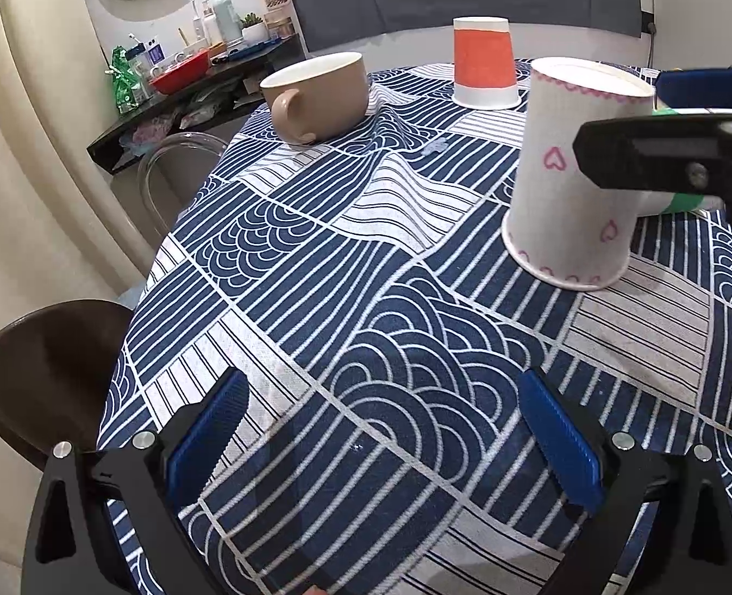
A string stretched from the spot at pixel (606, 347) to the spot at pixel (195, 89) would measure 34.2 inches.
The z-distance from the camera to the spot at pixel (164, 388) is 5.8 inches.
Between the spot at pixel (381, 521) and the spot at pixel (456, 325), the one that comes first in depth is the spot at pixel (381, 521).
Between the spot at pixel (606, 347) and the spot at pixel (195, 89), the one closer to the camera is the spot at pixel (606, 347).
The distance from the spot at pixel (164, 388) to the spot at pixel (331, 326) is 3.8 inches.
